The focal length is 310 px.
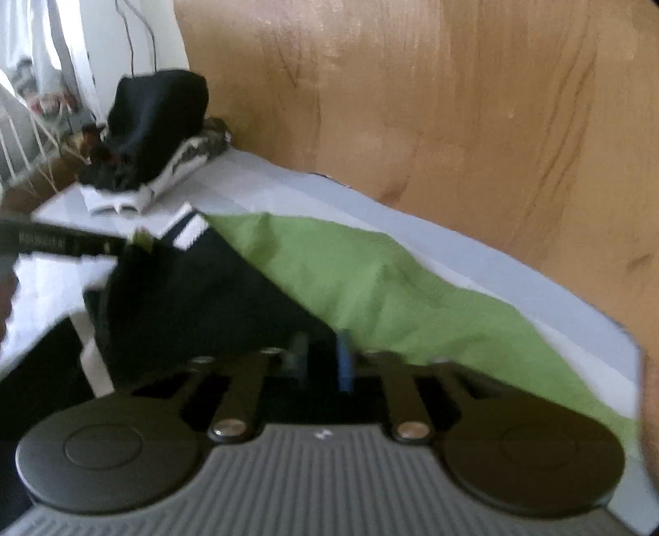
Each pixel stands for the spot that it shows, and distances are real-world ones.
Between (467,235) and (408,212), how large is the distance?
0.236 feet

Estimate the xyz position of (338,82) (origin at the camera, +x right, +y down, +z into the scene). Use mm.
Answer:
(10, -202, 302)

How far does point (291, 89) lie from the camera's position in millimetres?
359

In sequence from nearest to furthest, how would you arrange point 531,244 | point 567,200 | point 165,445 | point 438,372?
point 165,445 < point 438,372 < point 567,200 < point 531,244

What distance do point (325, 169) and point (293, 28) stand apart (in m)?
0.190

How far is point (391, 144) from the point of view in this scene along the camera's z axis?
0.992 feet

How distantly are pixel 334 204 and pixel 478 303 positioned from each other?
20.7 centimetres

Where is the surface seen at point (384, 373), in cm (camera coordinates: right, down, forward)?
(1.5, 2.9, 8.4)

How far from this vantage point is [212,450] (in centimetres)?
5.0

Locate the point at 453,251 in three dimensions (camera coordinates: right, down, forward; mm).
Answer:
(123, -16, 298)

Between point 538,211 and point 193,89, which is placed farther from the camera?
point 193,89

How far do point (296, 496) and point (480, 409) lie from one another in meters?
0.046

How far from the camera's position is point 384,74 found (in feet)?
0.848

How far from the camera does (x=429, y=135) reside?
0.265 meters

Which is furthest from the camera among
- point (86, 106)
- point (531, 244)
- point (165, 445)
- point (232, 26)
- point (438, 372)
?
point (86, 106)

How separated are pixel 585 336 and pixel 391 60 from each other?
30.4 centimetres

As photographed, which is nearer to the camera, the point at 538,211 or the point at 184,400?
the point at 184,400

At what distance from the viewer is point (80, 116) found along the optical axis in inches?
23.19

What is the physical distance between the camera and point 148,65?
0.498 metres

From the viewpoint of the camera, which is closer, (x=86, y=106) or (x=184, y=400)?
(x=184, y=400)

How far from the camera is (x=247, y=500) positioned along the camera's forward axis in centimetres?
3.9

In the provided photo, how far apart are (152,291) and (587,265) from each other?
0.396 meters

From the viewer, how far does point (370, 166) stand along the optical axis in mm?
340
